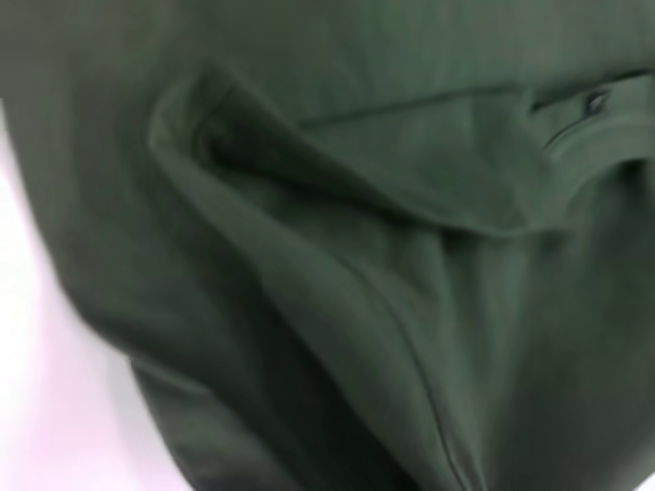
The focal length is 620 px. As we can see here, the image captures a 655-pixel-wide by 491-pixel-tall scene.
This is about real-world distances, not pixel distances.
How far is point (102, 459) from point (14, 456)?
0.03m

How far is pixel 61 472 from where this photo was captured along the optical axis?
220 mm

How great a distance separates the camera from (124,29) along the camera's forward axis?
245mm

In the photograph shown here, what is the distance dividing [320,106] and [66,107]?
0.367 ft

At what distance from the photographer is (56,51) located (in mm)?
232

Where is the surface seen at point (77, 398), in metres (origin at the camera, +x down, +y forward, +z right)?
(0.054, 0.225, -0.087)

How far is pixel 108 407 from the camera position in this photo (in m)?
0.23

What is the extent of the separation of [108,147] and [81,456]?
113 millimetres

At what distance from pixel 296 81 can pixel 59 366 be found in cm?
15.6

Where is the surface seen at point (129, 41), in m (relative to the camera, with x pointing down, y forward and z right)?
(-0.081, 0.245, -0.074)

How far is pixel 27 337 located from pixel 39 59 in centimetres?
10.0

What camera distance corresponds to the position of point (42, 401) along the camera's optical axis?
8.61 inches

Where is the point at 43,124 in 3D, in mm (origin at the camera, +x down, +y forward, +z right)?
(-45, 227, -100)

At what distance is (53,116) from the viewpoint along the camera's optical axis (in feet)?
0.75

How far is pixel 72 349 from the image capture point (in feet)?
0.74

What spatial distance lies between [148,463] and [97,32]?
6.50 inches

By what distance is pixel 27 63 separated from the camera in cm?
22.6

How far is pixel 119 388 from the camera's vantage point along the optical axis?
0.23 metres
